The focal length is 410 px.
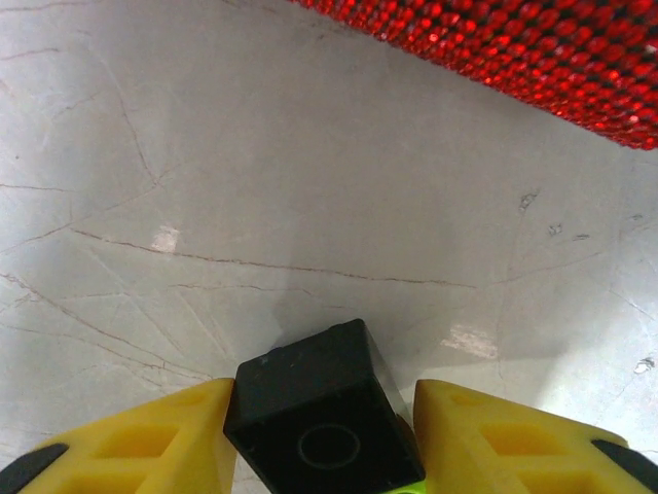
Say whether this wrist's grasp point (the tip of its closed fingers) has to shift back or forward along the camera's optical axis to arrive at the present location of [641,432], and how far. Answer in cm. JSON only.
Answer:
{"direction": "forward", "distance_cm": 2.1}

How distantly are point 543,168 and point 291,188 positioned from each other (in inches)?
2.04

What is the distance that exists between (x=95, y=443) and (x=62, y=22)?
7.1 centimetres

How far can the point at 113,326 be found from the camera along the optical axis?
0.10 meters

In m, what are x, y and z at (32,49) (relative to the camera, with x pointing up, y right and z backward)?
(0.035, -0.052, -0.071)

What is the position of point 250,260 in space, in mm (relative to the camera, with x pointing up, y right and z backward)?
(-3, -16, -89)

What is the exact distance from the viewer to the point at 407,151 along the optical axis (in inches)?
3.17

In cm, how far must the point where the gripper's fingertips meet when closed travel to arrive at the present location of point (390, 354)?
2.0

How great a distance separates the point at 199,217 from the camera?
3.34 inches

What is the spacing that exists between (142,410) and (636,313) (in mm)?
113

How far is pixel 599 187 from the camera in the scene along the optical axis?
8.4cm

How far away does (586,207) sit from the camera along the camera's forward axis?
8.6 cm

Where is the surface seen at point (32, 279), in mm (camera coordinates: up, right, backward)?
(-7, -65, -90)

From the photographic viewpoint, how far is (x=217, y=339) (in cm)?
9.7

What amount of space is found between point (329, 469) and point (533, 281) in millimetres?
62

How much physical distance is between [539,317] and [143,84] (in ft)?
0.33

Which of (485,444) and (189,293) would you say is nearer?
(485,444)

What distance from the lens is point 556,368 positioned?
0.10 m

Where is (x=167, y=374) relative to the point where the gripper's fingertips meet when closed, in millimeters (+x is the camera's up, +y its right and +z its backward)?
(4, -40, -8)

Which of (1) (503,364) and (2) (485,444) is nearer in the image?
(2) (485,444)

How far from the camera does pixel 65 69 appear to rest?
0.07m

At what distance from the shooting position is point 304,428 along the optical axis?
7.8 centimetres

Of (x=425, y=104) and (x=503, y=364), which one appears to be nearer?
(x=425, y=104)

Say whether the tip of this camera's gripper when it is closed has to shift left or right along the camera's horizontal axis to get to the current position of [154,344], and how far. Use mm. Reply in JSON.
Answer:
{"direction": "left", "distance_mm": 42}
